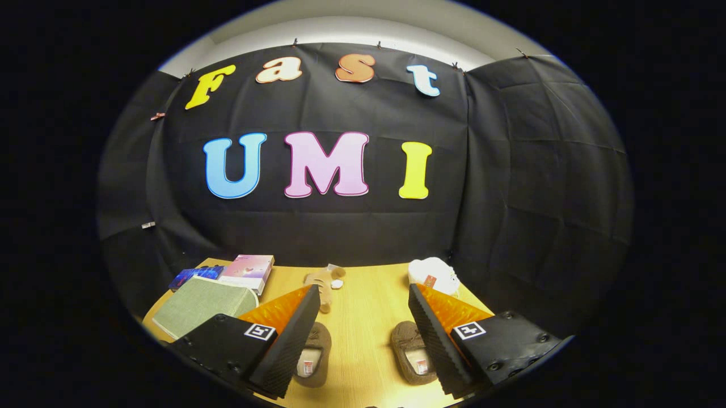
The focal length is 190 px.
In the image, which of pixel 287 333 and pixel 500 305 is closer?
pixel 287 333

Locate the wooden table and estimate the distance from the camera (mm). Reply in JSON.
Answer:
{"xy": [363, 317], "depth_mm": 449}

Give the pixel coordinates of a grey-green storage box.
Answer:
(201, 306)

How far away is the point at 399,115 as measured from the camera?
789mm

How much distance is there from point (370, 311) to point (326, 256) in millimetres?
421

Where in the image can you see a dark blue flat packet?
(201,272)

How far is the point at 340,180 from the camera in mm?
782

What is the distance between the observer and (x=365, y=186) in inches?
32.08

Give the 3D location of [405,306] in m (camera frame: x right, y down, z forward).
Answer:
(0.116, 0.332, 0.487)

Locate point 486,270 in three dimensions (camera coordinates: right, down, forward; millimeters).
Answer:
(636, 360, 803)

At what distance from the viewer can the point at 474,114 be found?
2.810 ft

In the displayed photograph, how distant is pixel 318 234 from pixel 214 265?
0.59 meters

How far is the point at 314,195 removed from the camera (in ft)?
2.52

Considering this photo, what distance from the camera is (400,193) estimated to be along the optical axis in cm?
86.4

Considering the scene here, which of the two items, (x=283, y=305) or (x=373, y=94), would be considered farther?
(x=373, y=94)

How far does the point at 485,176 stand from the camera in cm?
84.4

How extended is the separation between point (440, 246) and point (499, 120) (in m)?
0.91

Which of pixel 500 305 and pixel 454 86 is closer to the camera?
pixel 500 305

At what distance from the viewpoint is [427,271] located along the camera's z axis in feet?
1.73

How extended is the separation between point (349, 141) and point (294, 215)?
0.44m
